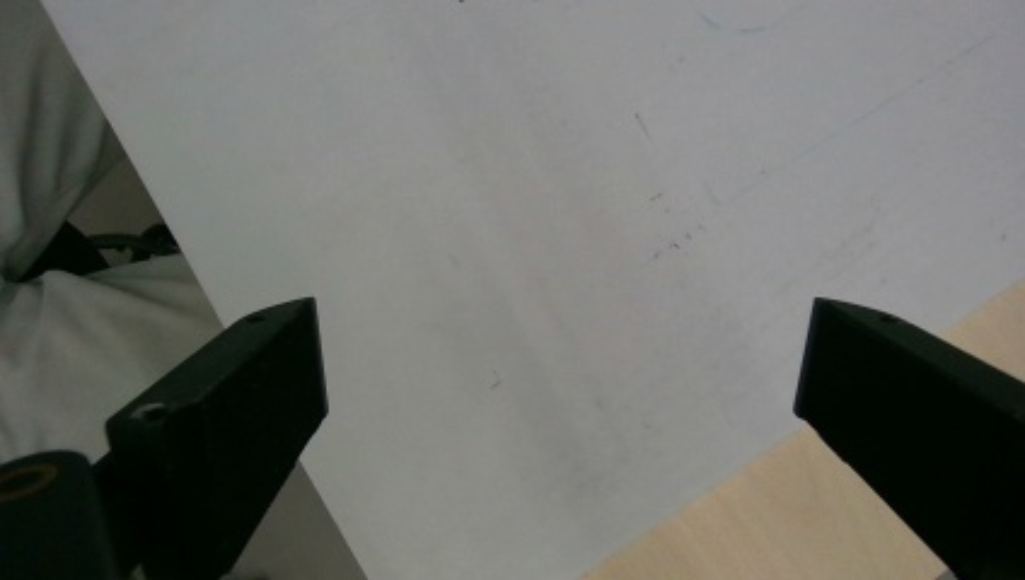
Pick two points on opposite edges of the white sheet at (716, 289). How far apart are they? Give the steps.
Physical span ≈ 42.5 cm
Endpoints: (206, 289), (999, 289)
Span in pixels = 999 - 206 = 793 px
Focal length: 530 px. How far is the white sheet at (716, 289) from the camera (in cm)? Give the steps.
Distance = focal length × physical span / span in pixels = 530 × 42.5 / 793 = 28.4 cm
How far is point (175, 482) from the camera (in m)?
0.060
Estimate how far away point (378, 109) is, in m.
0.272
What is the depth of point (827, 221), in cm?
28.8
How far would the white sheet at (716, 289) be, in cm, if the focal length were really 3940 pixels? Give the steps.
Distance = focal length × physical span / span in pixels = 3940 × 42.5 / 793 = 211.2 cm
